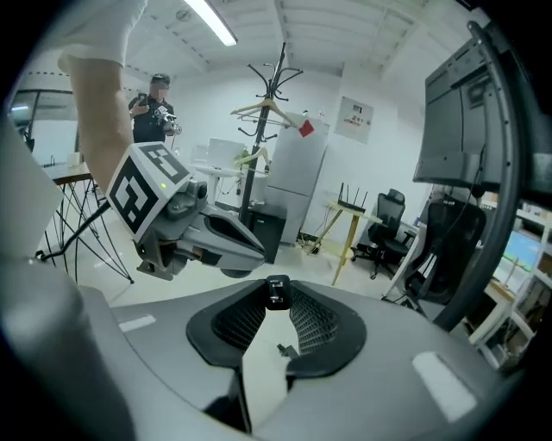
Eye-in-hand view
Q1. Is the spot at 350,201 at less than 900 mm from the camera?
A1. Nope

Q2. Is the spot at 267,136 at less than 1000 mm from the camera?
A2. Nope

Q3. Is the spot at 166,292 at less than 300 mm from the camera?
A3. Nope

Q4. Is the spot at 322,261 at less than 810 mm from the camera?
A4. Nope

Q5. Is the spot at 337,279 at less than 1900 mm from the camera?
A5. Yep

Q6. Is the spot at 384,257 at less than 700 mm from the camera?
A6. Nope

